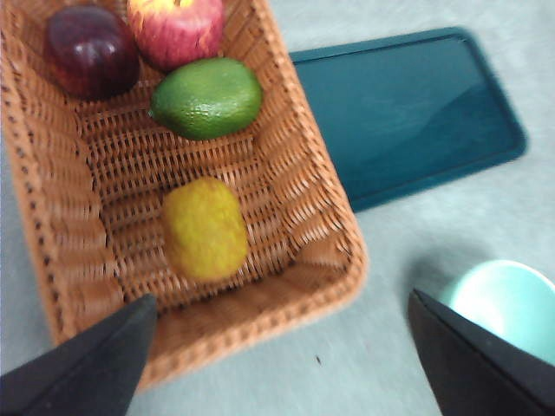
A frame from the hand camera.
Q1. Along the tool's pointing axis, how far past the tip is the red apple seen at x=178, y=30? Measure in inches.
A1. About 7.6 in.

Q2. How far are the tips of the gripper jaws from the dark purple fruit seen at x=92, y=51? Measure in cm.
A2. My estimate: 22.9 cm.

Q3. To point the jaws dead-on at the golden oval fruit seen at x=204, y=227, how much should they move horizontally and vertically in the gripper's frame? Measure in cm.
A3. You'd move 5.2 cm left and 2.9 cm down.

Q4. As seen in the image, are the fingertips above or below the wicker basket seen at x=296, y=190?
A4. In the image, the fingertips are below the wicker basket seen at x=296, y=190.

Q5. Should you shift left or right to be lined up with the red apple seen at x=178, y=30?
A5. My answer: left.

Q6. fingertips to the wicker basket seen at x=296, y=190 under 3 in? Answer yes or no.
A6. no

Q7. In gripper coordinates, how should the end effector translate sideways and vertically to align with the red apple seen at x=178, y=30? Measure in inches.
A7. It's 2.9 in left and 3.6 in up.

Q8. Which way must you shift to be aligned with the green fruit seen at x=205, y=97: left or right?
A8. Confirmed: left.

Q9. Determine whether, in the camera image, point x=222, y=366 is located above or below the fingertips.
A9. In the camera image, point x=222, y=366 is below the fingertips.

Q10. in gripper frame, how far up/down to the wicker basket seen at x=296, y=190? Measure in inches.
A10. Shift 0.9 in down.

